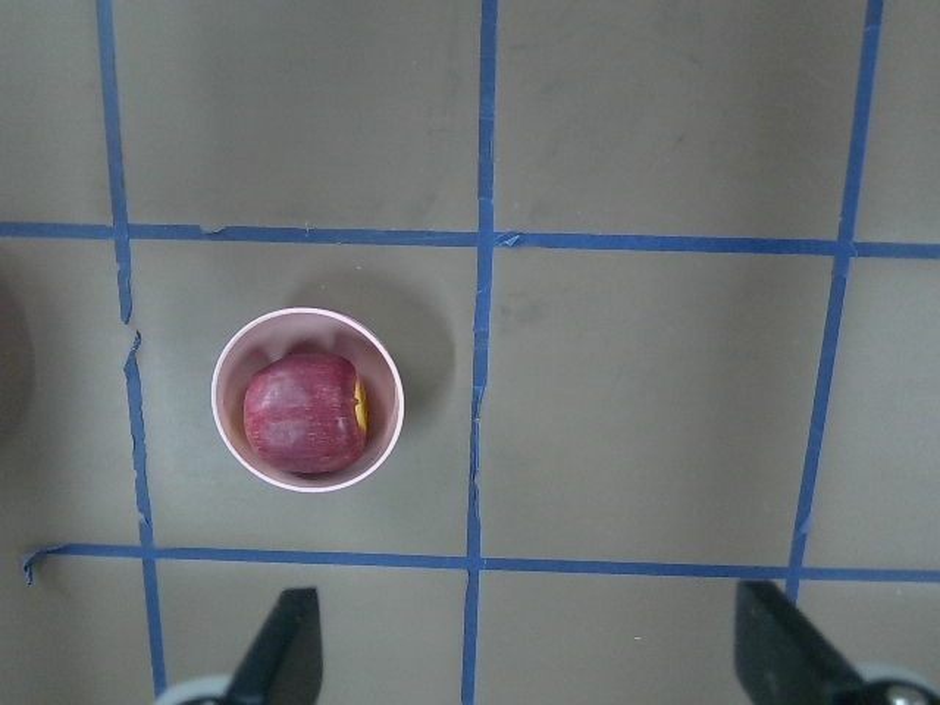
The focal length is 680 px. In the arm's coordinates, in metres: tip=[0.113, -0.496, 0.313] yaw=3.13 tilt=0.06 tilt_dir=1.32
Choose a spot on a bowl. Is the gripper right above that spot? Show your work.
Bowl: pixel (285, 331)
Going straight down, the gripper lands at: (500, 365)
Gap right in the picture ≈ -0.140 m
Gap up in the picture ≈ 0.029 m
Picture right, in the arm's axes = (cos(yaw), sin(yaw)) = (cos(3.13), sin(3.13)) = (-1.000, 0.012)
Picture up, in the arm's axes = (-sin(yaw), cos(yaw)) = (-0.012, -1.000)
Move = gap right × picture right + gap up × picture up = -0.140 × (-1.000, 0.012) + 0.029 × (-0.012, -1.000) = (0.140, -0.031) m
New position = tip + move = (0.113, -0.496) + (0.140, -0.031) = (0.253, -0.527) m
Length of the move = √(0.140² + (-0.031)²) = 0.143 m
Lined up (within 0.02 m)? 0.143 ≥ 0.02, so no
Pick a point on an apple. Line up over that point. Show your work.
Apple: pixel (304, 403)
Going straight down, the gripper lands at: (500, 365)
Gap right in the picture ≈ -0.117 m
Gap up in the picture ≈ -0.007 m
Picture right, in the arm's axes = (cos(yaw), sin(yaw)) = (cos(3.13), sin(3.13)) = (-1.000, 0.012)
Picture up, in the arm's axes = (-sin(yaw), cos(yaw)) = (-0.012, -1.000)
Move = gap right × picture right + gap up × picture up = -0.117 × (-1.000, 0.012) + (-0.007) × (-0.012, -1.000) = (0.117, 0.006) m
New position = tip + move = (0.113, -0.496) + (0.117, 0.006) = (0.230, -0.490) m
Length of the move = √(0.117² + 0.006²) = 0.117 m
Lined up before the move (within 0.02 m)? 0.117 ≥ 0.02, so no
